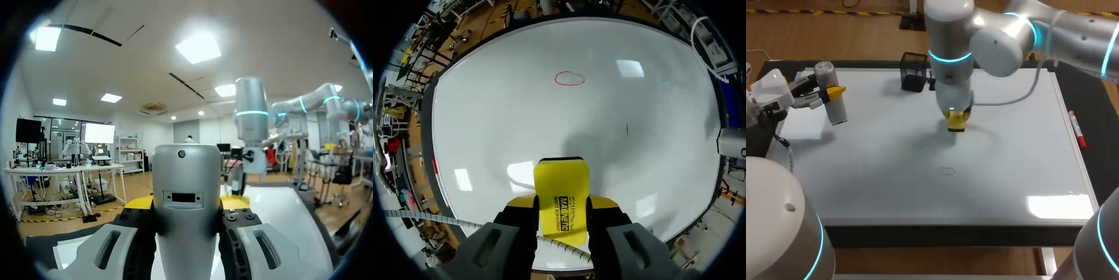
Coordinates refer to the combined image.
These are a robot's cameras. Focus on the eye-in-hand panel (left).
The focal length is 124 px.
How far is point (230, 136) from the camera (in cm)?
526.3
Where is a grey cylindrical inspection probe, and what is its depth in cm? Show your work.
Location: (187, 198)
Opposite edges: (171, 197), (195, 197)
Span in the image = 195 - 171 = 24 px
Actual span ≈ 1.4 cm
Depth = focal length × actual span / span in the image = 124 × 1.4 / 24 = 7.2 cm
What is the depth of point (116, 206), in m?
1.73
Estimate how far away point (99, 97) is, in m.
2.92
